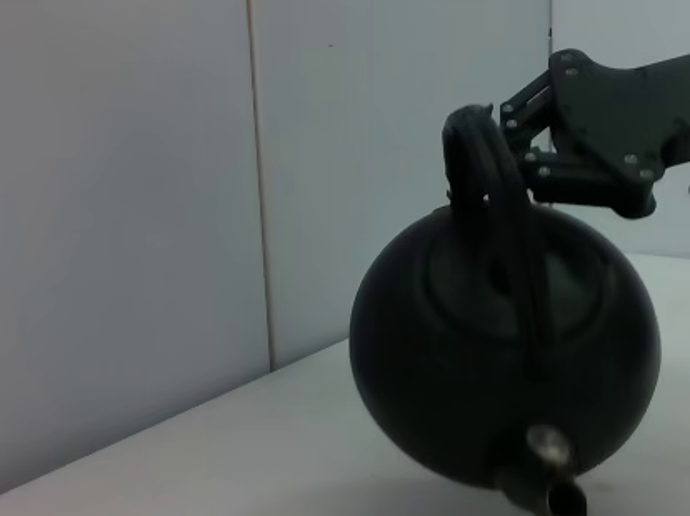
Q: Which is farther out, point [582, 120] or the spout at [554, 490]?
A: Point [582, 120]
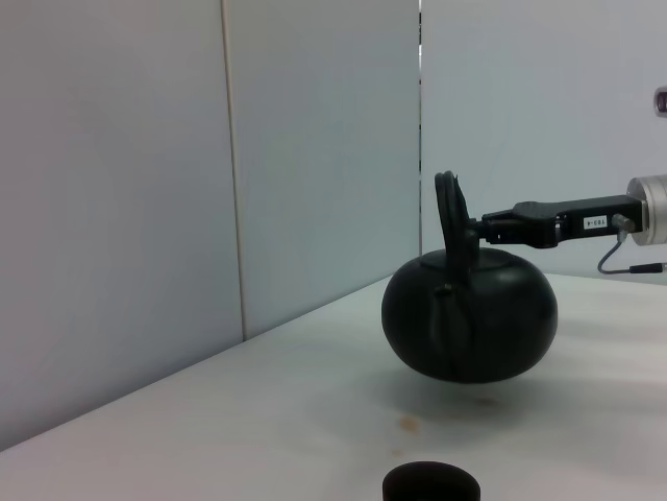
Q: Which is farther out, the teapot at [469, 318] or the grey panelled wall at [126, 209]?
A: The grey panelled wall
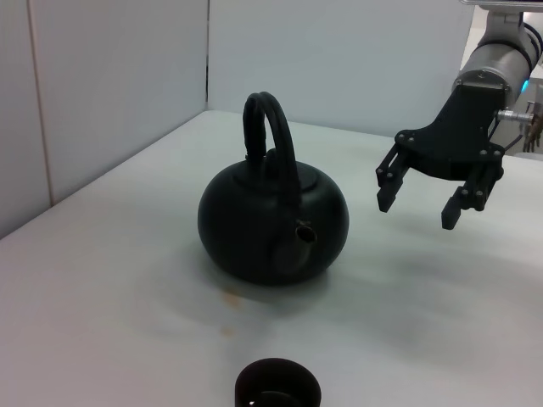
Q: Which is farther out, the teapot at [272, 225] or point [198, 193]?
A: Point [198, 193]
